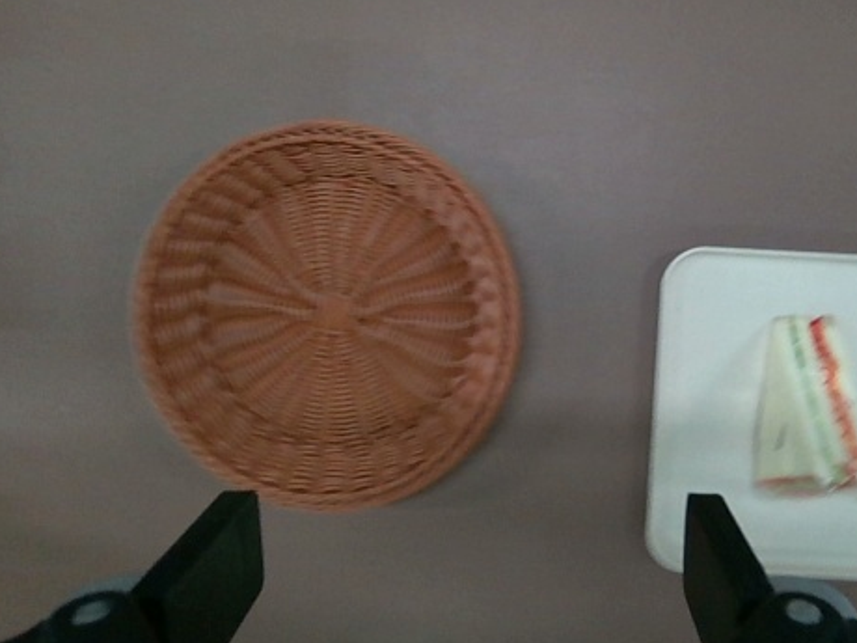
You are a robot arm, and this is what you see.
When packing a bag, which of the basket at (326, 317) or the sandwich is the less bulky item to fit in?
the sandwich

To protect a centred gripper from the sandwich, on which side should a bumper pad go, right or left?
right

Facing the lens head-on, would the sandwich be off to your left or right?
left

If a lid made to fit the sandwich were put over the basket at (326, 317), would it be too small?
yes

